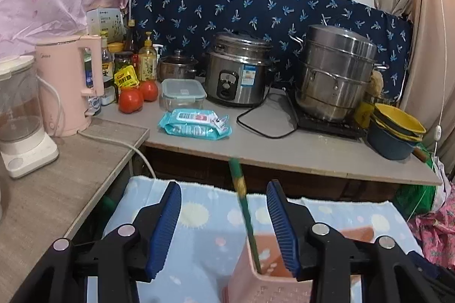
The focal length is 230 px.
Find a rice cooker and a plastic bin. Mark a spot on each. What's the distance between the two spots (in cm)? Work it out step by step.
Rice cooker: pixel (240, 63), depth ≈ 78.7 cm
Plastic bin: pixel (179, 94), depth ≈ 74.6 cm
Difference across the image ≈ 23.1 cm
Depth difference = 78.7 − 74.6 = 4.1 cm
Straight-line distance = √(difference across the image² + depth difference²) = √(23.1² + 4.1²) = 23.5 cm
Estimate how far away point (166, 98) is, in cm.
74.0
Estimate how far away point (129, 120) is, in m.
0.680
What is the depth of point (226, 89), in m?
0.822
